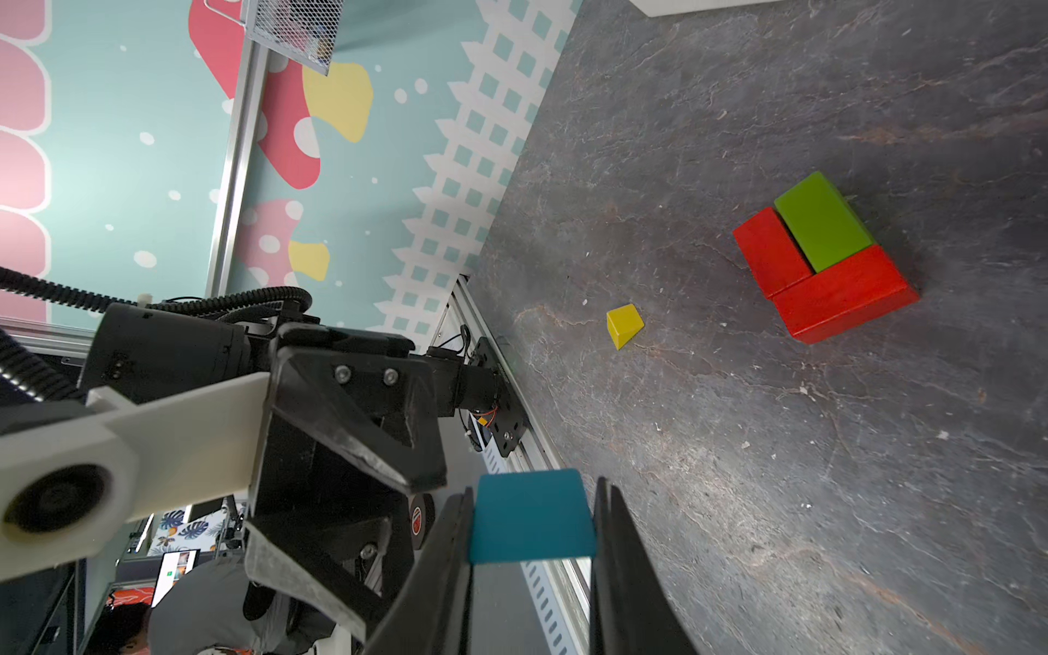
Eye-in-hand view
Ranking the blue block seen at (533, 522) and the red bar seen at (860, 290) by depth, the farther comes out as the red bar.
